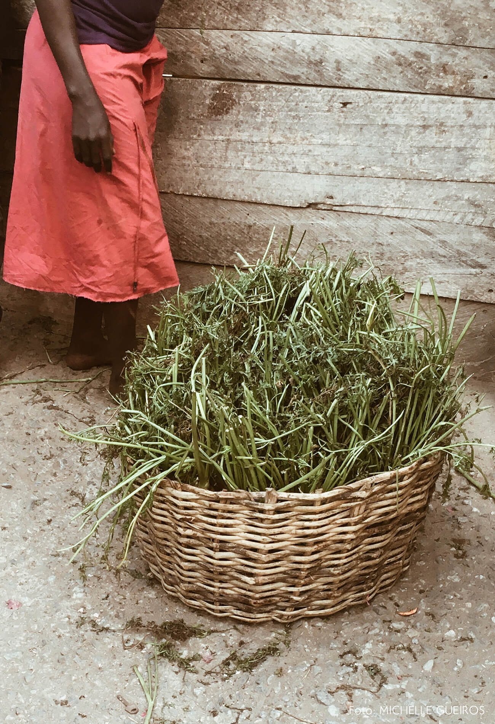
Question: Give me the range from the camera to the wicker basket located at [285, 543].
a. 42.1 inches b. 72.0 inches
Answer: b. 72.0 inches

